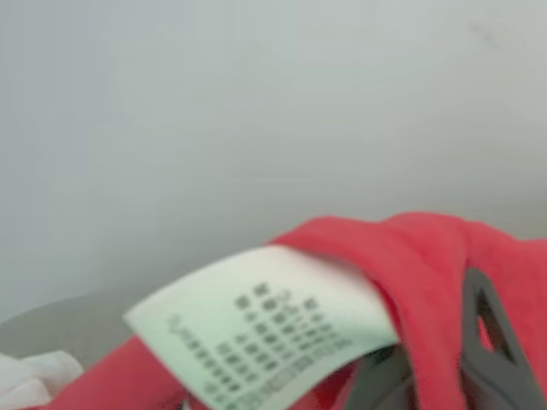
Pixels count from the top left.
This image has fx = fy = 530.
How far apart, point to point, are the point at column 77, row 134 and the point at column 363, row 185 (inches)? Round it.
About 11 in
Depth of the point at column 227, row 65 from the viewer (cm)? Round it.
About 48 cm
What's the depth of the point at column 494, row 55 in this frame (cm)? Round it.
About 46 cm
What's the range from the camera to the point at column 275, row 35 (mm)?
About 459 mm
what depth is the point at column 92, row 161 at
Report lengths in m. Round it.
About 0.55 m
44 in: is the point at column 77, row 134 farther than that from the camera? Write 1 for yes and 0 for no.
0
